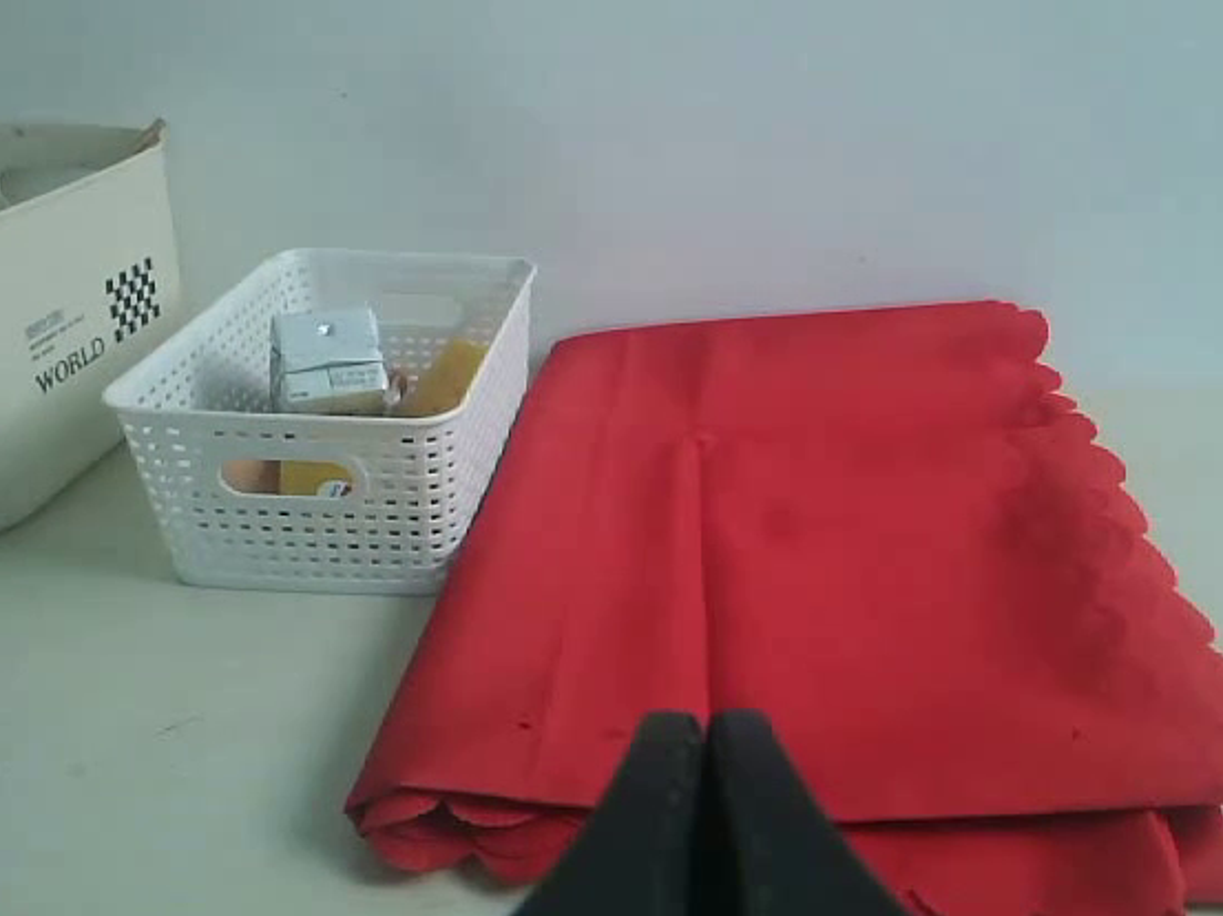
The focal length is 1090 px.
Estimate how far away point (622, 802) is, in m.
0.094
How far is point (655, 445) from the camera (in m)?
0.582
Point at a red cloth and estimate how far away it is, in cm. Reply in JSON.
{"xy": [845, 525], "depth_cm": 52.0}
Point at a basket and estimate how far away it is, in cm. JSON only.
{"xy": [350, 558], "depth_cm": 47.0}
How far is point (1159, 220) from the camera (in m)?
0.643
